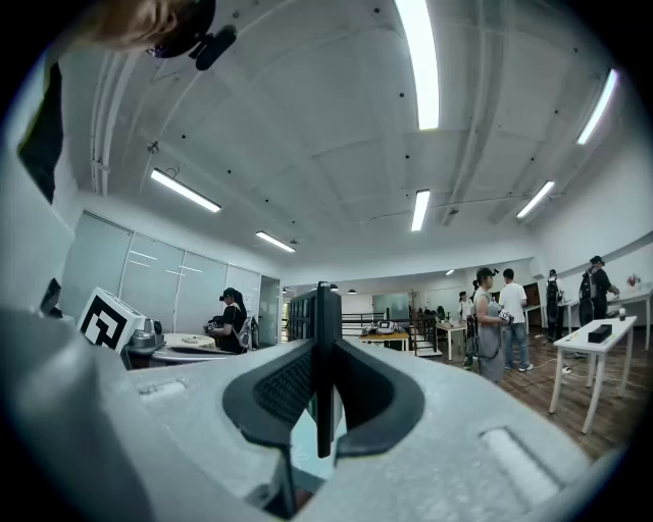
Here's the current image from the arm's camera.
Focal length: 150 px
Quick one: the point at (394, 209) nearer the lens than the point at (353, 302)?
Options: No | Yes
Yes
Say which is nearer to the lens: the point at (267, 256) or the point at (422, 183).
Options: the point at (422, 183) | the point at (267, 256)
the point at (422, 183)
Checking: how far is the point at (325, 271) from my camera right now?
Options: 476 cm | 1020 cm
476 cm
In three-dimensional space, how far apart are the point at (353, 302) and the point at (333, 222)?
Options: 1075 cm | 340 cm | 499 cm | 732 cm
340 cm
